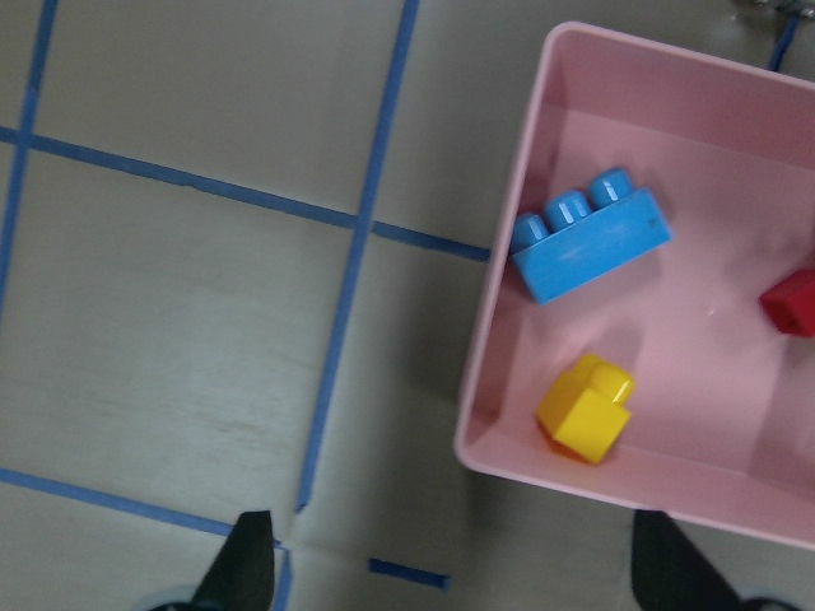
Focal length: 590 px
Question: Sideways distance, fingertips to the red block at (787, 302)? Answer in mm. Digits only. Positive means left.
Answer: -234

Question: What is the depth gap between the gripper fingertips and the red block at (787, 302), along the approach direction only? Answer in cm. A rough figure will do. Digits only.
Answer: 24

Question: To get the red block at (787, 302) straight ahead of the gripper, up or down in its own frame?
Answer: up

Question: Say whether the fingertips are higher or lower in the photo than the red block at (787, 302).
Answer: lower

